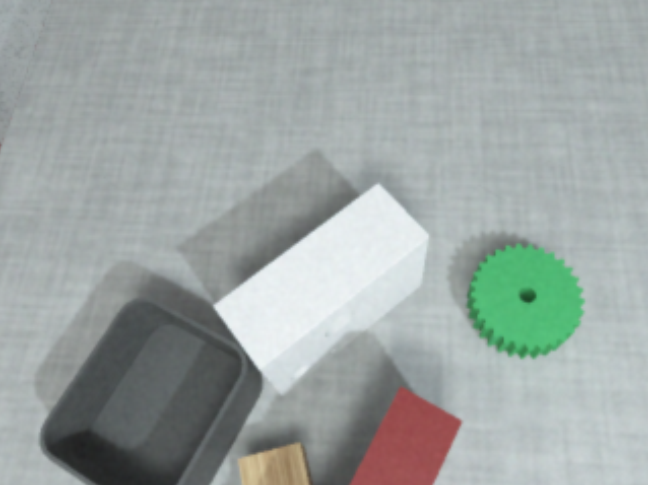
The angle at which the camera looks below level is 66 degrees.
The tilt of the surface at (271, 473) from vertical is 90 degrees.
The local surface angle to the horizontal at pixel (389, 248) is 1 degree.
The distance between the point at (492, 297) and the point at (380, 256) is 3 inches.
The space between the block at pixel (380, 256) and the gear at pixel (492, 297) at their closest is 1 inch.
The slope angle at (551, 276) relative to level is 0 degrees.
